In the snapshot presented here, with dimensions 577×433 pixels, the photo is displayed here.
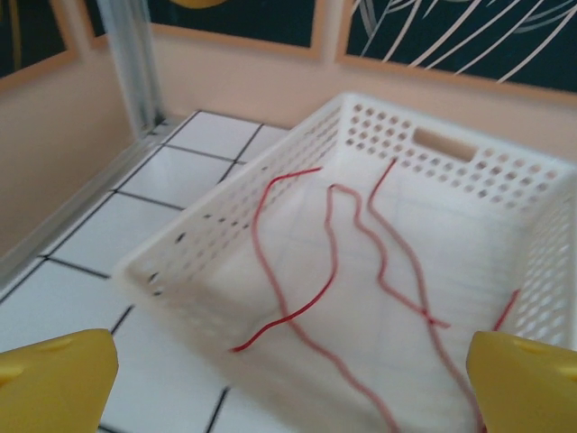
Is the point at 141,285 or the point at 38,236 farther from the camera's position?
the point at 38,236

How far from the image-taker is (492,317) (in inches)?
11.78

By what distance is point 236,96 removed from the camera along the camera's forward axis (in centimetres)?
49.6

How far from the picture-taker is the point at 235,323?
0.920 ft

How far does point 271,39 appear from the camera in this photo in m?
0.432

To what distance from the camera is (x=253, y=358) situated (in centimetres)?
26.0

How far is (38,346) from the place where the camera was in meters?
0.080

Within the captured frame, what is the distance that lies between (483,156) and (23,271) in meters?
0.452

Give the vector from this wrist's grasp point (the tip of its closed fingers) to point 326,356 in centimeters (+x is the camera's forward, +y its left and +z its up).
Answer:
(17.2, -2.9, -6.9)

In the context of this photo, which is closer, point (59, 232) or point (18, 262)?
point (18, 262)

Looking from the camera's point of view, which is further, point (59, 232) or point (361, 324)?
point (59, 232)

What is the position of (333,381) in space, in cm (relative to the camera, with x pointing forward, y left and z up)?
(25.3, -3.3, -11.6)

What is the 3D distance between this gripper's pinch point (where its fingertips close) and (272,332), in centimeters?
19.2

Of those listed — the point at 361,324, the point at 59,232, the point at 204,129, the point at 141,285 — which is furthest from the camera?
the point at 204,129

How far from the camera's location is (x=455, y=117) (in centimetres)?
43.0

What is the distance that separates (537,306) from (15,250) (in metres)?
0.491

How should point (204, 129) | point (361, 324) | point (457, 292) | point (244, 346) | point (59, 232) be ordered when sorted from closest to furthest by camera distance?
1. point (244, 346)
2. point (361, 324)
3. point (457, 292)
4. point (59, 232)
5. point (204, 129)

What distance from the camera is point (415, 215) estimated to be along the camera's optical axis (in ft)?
1.266

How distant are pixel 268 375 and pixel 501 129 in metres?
0.389

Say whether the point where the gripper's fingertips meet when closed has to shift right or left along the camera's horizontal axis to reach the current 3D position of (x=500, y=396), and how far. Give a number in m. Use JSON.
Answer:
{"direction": "right", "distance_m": 0.048}

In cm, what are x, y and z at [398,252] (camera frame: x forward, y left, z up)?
(34.6, -10.9, -3.3)

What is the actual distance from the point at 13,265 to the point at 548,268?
463mm

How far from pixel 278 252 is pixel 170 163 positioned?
0.188 m

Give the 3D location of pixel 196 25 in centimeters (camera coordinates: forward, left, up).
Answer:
(44.7, 11.4, 24.3)

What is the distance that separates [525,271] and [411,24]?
276 mm

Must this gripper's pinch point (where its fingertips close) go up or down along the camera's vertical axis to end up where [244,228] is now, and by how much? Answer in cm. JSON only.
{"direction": "up", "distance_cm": 2.5}

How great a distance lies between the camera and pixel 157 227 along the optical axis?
0.354 meters
